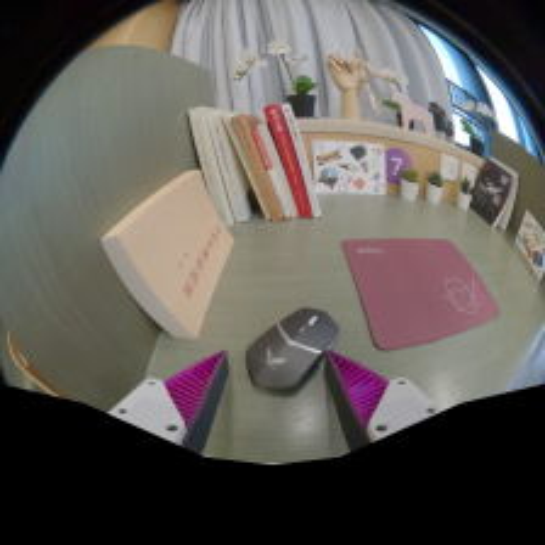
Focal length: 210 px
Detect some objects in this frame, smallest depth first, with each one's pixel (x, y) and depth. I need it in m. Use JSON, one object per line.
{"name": "black computer mouse", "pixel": [283, 356], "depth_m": 0.170}
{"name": "cream book", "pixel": [171, 251], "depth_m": 0.225}
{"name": "maroon mouse pad", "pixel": [412, 290], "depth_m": 0.250}
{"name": "white book", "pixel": [198, 115], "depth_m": 0.290}
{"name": "white book", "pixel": [288, 115], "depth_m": 0.305}
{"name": "red book", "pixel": [276, 118], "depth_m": 0.309}
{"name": "brown book", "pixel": [244, 125], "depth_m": 0.314}
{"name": "white book", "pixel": [237, 186], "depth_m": 0.402}
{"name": "white book", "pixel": [285, 195], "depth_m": 0.411}
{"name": "small potted plant", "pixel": [434, 188], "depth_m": 0.460}
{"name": "small potted plant", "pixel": [409, 178], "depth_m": 0.469}
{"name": "sticker sheet", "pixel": [339, 166], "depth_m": 0.508}

